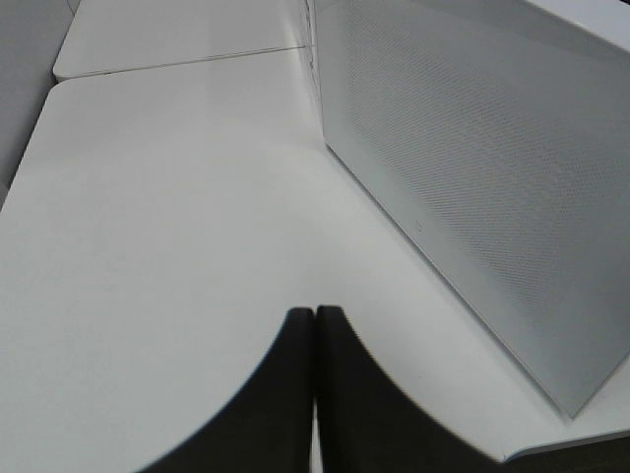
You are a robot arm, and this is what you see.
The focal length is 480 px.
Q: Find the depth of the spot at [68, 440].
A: I'd say 360 millimetres.
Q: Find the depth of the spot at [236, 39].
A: I'd say 742 millimetres.
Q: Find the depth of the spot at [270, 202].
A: I'd say 506 millimetres.
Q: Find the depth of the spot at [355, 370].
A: I'd say 87 millimetres.
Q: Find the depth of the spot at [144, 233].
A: I'd say 493 millimetres.
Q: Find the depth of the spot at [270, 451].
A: I'd say 62 millimetres.
